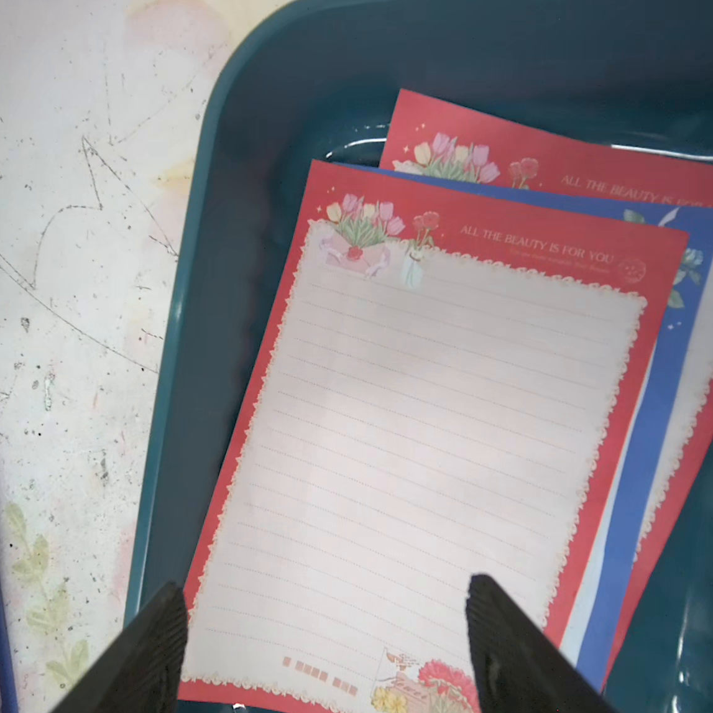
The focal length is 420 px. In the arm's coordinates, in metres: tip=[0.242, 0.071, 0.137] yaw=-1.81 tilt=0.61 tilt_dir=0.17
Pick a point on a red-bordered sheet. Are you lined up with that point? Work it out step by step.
Red-bordered sheet: at (461, 332)
Where the gripper would land, going straight down: (387, 498)
Offset right in the image: about 0.035 m
Offset up in the image: about 0.074 m
Image right, in the arm's axes = (cos(yaw), sin(yaw)) = (cos(-1.81), sin(-1.81)) = (-0.237, -0.972)
Image up, in the arm's axes = (-sin(yaw), cos(yaw)) = (0.972, -0.237)
Move = offset right * image right + offset up * image up = 0.035 * (-0.237, -0.972) + 0.074 * (0.972, -0.237) = (0.064, -0.052) m
Target = tip + move = (0.242, 0.071) + (0.064, -0.052) = (0.306, 0.019) m
Length of the move = sqrt(0.064^2 + (-0.052)^2) = 0.082 m
Lined up (within 0.02 m)? 0.082 >= 0.02, so no
